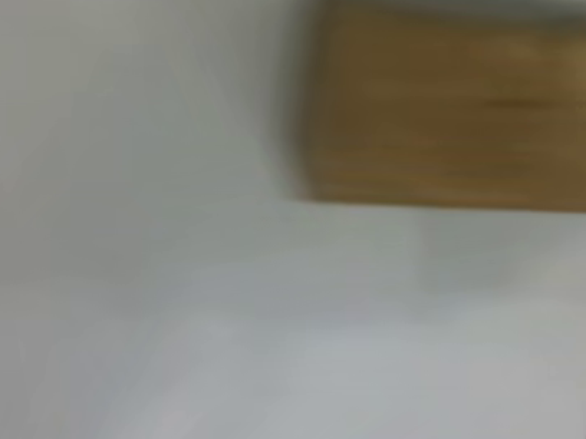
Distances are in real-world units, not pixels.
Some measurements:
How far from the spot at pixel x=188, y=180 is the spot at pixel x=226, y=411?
About 5.9 centimeters.
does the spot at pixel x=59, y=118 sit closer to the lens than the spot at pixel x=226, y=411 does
Yes.
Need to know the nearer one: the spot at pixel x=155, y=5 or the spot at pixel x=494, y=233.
The spot at pixel x=155, y=5.
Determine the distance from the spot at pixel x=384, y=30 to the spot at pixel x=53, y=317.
About 9.4 centimeters.
